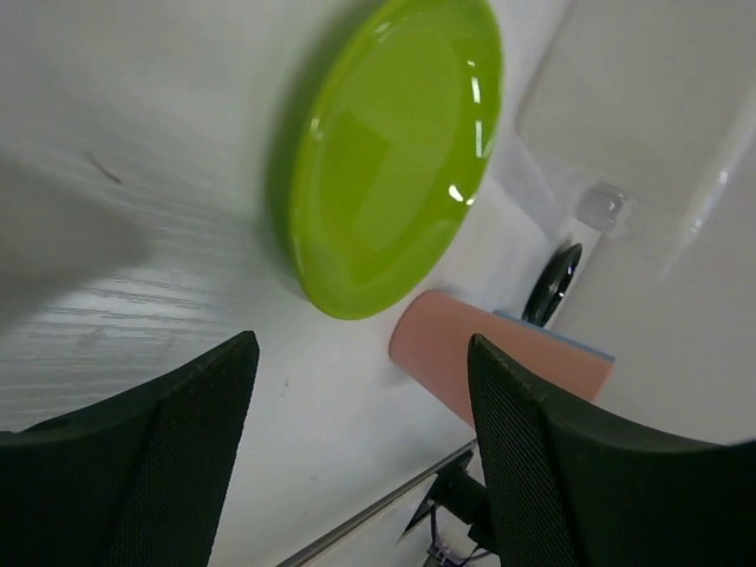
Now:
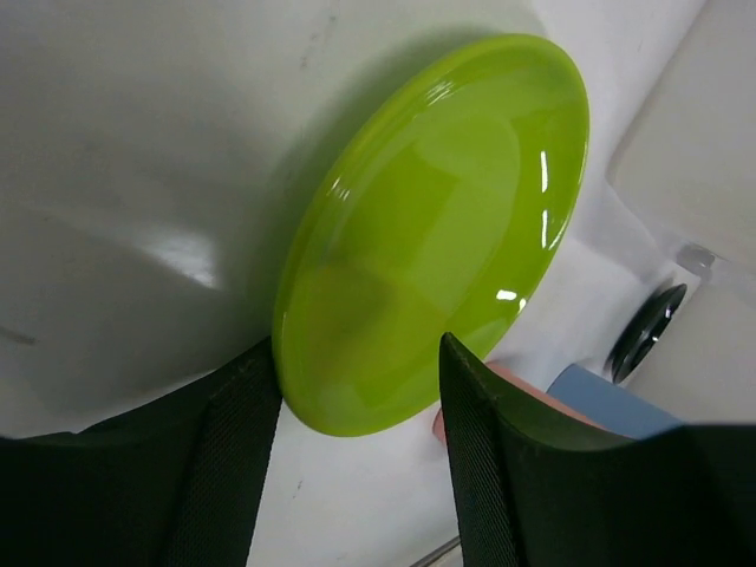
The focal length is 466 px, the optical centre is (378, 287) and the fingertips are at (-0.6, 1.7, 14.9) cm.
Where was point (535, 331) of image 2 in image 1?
[467, 267]
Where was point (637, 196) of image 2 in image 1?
[540, 141]
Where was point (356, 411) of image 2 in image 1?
[344, 284]
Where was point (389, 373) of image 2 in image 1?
[372, 257]
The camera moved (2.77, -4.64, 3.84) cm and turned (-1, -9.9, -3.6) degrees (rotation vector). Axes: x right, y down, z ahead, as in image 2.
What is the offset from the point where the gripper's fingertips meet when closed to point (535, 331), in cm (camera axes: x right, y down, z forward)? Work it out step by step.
Same point in image 1: (467, 267)
Lens distortion: small
With the camera's turn undone = (467, 267) rotated by (1, 9.9, 3.6) degrees = (556, 266)
Shift in y = 266 - 331 = -65 px
Pixels from centre = 266 - 287 = -21 px
Depth = (focal length × move down - pixels from centre × move ahead) / shift = (466 × (-4.64) - (-21) × 3.84) / (-65) = (-2162.24 - (-80.64)) / (-65) = -2081.6 / (-65) = 32.0 cm
Right of the camera = (x - centre x) × depth / focal length = (535 - 378) × 32.0 / 466 = 10.8 cm
Down from the camera = (y - centre y) × depth / focal length = (331 - 287) × 32.0 / 466 = 3.0 cm
From the fingertips = (right, down, depth) - fingertips = (10.8, 3.0, 32.0) - (-0.6, 1.7, 14.9) = (11.4, 1.3, 17.1) cm
Would closing now pinch that exact spot? no
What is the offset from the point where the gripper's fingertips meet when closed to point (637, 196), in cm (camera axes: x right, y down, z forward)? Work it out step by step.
Same point in image 1: (540, 141)
Lens distortion: small
With the camera's turn undone = (540, 141) rotated by (1, 9.9, 3.6) degrees = (649, 134)
Shift in y = 134 - 196 = -62 px
Pixels from centre = 134 - 287 = -153 px
Depth = (focal length × move down - pixels from centre × move ahead) / shift = (466 × (-4.64) - (-153) × 3.84) / (-62) = (-2162.24 - (-587.52)) / (-62) = -1574.72 / (-62) = 25.4 cm
Right of the camera ≈ 14.3 cm
Down from the camera ≈ -5.0 cm
From the fingertips = (right, down, depth) - fingertips = (14.3, -5.0, 25.4) - (-0.6, 1.7, 14.9) = (14.9, -6.7, 10.5) cm
Would closing now pinch that exact spot? no
